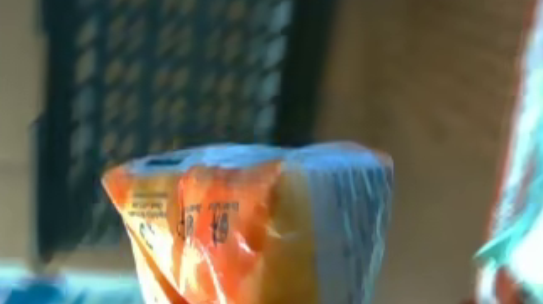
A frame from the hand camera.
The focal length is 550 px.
(1) What's the camera depth reading for the spot at pixel (390, 110)?
1: 59.2 centimetres
2: 38.9 centimetres
Solution: 2
(2) What's the camera depth reading for the spot at pixel (89, 190)?
1: 504.0 centimetres
2: 241.0 centimetres
3: 115.2 centimetres
4: 55.1 centimetres
Solution: 4
(3) What's the camera depth reading for the spot at pixel (239, 116)?
1: 181.7 centimetres
2: 57.8 centimetres
3: 32.6 centimetres
4: 102.4 centimetres
Solution: 2
(4) What's the camera depth reading for the spot at pixel (66, 214)?
1: 55.0 centimetres
2: 212.4 centimetres
3: 417.3 centimetres
4: 108.1 centimetres
Solution: 1
